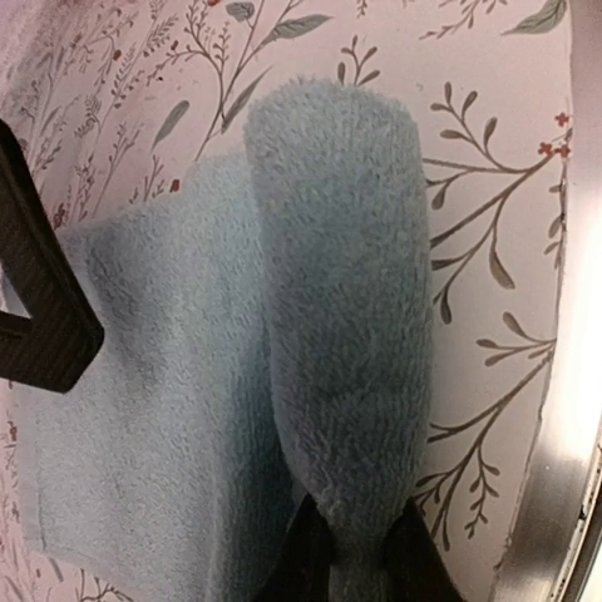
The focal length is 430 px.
Which way should the end effector shift to line up with the pale blue terry towel @ (156, 483), left or right?
1) right 2) left

2

Measured only along the gripper's pointing direction, how far away from the fingertips is the pale blue terry towel @ (156, 483)?
1) 0.012 meters 2) 0.025 meters

2

